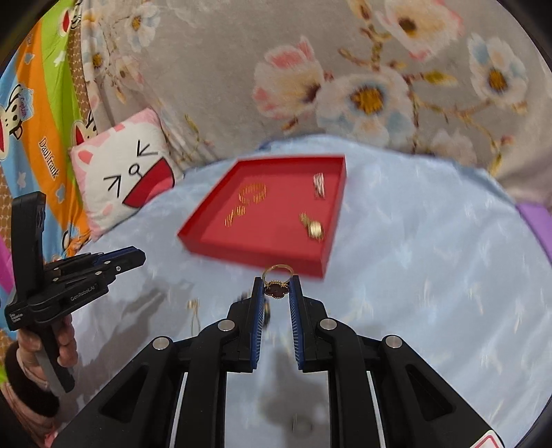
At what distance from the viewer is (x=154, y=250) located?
392 mm

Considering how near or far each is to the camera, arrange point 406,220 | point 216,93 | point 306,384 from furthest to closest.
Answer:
point 216,93 > point 406,220 > point 306,384

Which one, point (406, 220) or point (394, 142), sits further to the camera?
point (394, 142)

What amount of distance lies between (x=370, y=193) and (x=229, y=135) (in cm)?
40.7

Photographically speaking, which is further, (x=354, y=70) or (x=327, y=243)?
(x=354, y=70)

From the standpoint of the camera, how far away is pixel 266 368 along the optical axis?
193 mm

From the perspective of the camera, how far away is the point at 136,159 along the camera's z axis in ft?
1.69

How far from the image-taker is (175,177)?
1.998ft

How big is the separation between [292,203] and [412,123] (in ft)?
1.05

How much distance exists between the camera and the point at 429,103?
0.946ft

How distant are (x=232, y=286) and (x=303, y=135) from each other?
387mm

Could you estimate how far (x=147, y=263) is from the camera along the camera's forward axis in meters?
0.36

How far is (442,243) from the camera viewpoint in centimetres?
25.4

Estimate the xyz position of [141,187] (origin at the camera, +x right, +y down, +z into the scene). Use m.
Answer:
(-0.403, -0.131, 0.534)

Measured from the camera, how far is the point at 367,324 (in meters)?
0.21

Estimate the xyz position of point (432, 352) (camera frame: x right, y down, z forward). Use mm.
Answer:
(167, 130, 156)

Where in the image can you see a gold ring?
(282, 283)

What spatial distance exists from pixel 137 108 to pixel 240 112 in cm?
46.2
